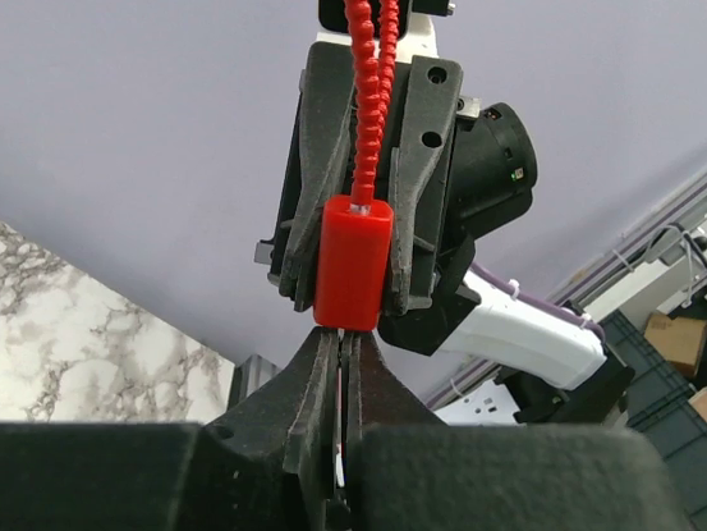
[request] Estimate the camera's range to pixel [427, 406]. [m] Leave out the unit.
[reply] 0.862
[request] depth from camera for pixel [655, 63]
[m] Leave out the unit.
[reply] 0.624
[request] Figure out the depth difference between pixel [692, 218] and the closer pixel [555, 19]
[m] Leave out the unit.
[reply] 0.100
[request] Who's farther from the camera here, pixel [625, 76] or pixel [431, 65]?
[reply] pixel [625, 76]
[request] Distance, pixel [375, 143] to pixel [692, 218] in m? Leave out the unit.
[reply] 0.736
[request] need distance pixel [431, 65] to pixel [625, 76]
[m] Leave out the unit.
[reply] 0.555
